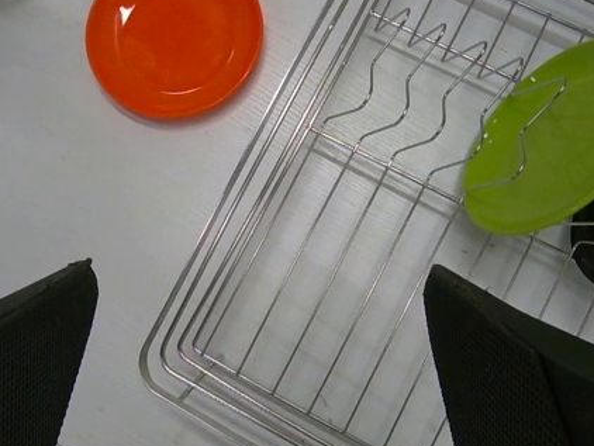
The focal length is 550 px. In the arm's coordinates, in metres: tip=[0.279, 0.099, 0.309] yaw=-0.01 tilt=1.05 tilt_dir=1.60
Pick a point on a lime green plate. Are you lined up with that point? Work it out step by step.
Lime green plate: pixel (589, 132)
Where the gripper would land if it went straight down: (298, 296)
Offset right in the picture ≈ 0.185 m
Offset up in the picture ≈ 0.100 m
Picture right, in the arm's axes = (cos(yaw), sin(yaw)) = (cos(-0.01), sin(-0.01)) = (1.000, -0.010)
Picture up, in the arm's axes = (-sin(yaw), cos(yaw)) = (0.010, 1.000)
Move = offset right × picture right + offset up × picture up = 0.185 × (1.000, -0.010) + 0.100 × (0.010, 1.000) = (0.186, 0.098) m
New position = tip + move = (0.279, 0.099) + (0.186, 0.098) = (0.465, 0.197) m
Distance to move = √(0.186² + 0.098²) = 0.210 m
Lined up (within 0.02 m)? 0.210 ≥ 0.02, so no
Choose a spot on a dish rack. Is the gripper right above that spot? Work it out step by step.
Dish rack: pixel (289, 339)
Where the gripper would land if it went straight down: (298, 296)
Offset right in the picture ≈ -0.007 m
Offset up in the picture ≈ -0.034 m
Picture right, in the arm's axes = (cos(yaw), sin(yaw)) = (cos(-0.01), sin(-0.01)) = (1.000, -0.010)
Picture up, in the arm's axes = (-sin(yaw), cos(yaw)) = (0.010, 1.000)
Move = offset right × picture right + offset up × picture up = -0.007 × (1.000, -0.010) + (-0.034) × (0.010, 1.000) = (-0.007, -0.034) m
New position = tip + move = (0.279, 0.099) + (-0.007, -0.034) = (0.272, 0.065) m
Distance to move = √((-0.007)² + (-0.034)²) = 0.035 m
Lined up (within 0.02 m)? 0.035 ≥ 0.02, so no
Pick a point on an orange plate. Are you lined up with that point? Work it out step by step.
Orange plate: pixel (173, 38)
Where the gripper would land if it went straight down: (298, 296)
Offset right in the picture ≈ -0.106 m
Offset up in the picture ≈ 0.218 m
Picture right, in the arm's axes = (cos(yaw), sin(yaw)) = (cos(-0.01), sin(-0.01)) = (1.000, -0.010)
Picture up, in the arm's axes = (-sin(yaw), cos(yaw)) = (0.010, 1.000)
Move = offset right × picture right + offset up × picture up = -0.106 × (1.000, -0.010) + 0.218 × (0.010, 1.000) = (-0.104, 0.219) m
New position = tip + move = (0.279, 0.099) + (-0.104, 0.219) = (0.175, 0.318) m
Distance to move = √((-0.104)² + 0.219²) = 0.242 m
Lined up (within 0.02 m)? 0.242 ≥ 0.02, so no
